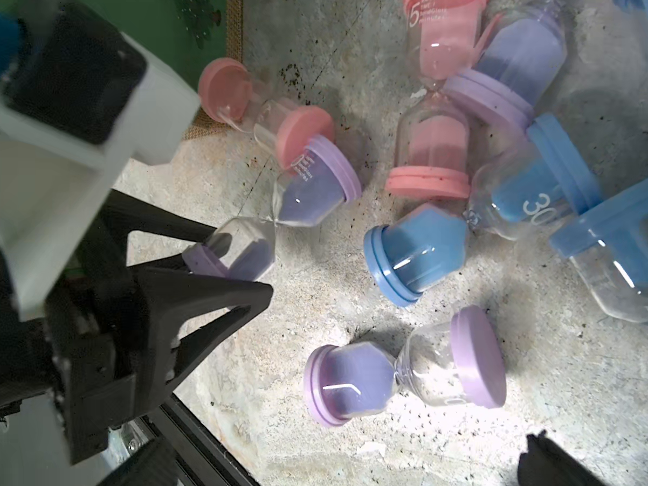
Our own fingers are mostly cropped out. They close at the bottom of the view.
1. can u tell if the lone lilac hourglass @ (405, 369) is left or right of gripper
Right.
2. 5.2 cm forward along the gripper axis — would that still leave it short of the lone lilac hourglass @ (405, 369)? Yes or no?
Yes.
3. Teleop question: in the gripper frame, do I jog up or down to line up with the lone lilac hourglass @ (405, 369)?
Down.
